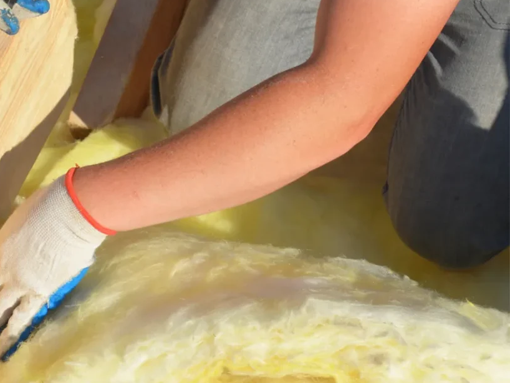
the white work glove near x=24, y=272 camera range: 95.3 centimetres.
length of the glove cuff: 8.0 centimetres.
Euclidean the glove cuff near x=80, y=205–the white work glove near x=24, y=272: 9.8 centimetres.
